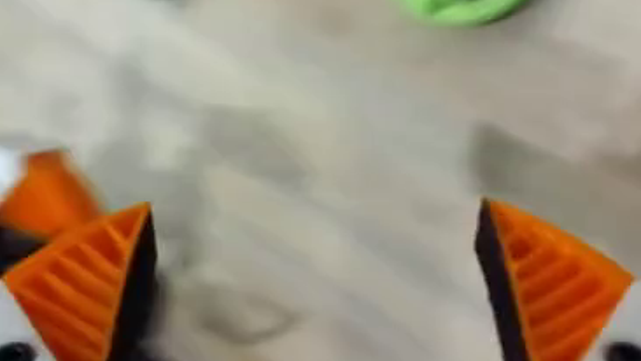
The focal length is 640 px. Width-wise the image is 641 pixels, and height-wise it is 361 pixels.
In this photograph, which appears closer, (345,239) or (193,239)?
(345,239)

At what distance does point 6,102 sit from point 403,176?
440 millimetres

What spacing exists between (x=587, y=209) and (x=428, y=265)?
10.1 centimetres

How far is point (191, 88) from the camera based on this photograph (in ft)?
1.587

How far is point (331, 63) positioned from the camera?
0.409 m

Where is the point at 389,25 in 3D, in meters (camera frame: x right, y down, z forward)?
(0.041, -0.092, 0.381)

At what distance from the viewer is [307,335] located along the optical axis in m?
0.464

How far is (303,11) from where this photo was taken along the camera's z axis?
0.414 m

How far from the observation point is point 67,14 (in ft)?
1.812

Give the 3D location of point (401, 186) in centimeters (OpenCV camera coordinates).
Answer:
(5.0, 0.4, 39.8)

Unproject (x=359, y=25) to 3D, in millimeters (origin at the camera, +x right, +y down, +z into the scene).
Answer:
(24, -95, 393)

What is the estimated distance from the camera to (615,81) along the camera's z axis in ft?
1.046

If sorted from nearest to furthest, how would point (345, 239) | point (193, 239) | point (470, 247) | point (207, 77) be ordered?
point (470, 247) < point (345, 239) < point (207, 77) < point (193, 239)

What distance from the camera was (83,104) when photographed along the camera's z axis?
0.561 m

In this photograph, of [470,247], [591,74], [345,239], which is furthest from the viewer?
[345,239]

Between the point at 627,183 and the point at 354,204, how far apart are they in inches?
6.41

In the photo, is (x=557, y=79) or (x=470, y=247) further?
(x=470, y=247)

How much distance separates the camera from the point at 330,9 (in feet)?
1.321

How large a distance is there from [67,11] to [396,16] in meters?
0.320

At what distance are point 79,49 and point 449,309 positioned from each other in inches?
14.95

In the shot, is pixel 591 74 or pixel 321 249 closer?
pixel 591 74

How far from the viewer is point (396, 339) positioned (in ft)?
1.385

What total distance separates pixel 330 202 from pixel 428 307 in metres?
0.093
